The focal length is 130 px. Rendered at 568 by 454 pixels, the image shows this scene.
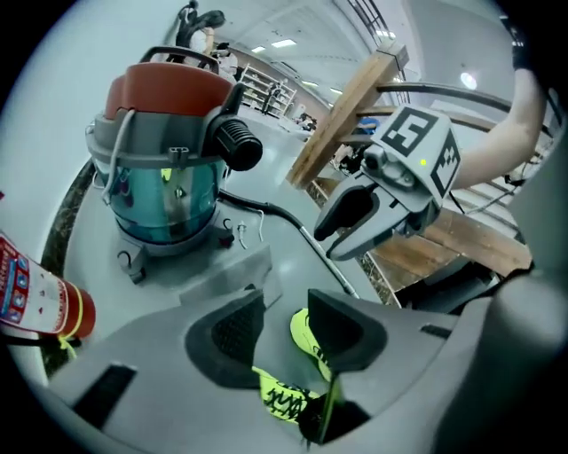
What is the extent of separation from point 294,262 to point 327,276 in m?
0.193

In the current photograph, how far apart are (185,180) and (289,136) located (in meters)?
3.019

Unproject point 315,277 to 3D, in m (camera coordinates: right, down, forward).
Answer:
(0.151, 0.236, 0.573)

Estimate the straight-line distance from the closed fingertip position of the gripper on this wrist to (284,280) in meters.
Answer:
0.410

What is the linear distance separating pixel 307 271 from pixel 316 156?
734mm

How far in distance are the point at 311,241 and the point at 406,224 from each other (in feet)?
1.827

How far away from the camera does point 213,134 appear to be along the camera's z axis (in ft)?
0.472

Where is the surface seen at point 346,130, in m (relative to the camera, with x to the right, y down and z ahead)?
(0.415, -0.609, 0.707)

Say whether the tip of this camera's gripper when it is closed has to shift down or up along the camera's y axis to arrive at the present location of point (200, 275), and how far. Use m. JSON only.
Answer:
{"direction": "down", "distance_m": 0.072}

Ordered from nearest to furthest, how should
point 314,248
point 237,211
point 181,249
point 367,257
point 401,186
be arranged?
point 401,186
point 181,249
point 237,211
point 314,248
point 367,257

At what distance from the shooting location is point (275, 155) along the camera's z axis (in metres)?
1.301

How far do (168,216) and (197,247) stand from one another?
0.637 ft

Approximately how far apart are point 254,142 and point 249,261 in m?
0.315

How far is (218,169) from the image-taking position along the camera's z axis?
258 millimetres

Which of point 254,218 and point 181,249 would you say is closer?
point 181,249

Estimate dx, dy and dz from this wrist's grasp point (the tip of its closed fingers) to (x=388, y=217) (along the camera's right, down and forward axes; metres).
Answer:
(0.102, -0.061, 0.007)

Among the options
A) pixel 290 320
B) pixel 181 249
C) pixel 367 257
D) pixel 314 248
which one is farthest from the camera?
pixel 367 257

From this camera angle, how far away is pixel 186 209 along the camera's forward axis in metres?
0.256

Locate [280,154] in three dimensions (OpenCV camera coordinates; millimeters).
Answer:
(-12, -789, 1395)

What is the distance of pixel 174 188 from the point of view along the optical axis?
19.3cm

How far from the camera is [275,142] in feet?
5.460

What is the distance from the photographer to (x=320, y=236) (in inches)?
7.18

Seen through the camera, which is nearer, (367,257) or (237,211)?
(237,211)

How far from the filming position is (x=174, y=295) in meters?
0.277

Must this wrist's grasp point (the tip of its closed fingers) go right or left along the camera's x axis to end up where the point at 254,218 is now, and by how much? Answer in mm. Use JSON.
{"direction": "left", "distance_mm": 134}

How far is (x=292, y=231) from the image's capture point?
68.0cm
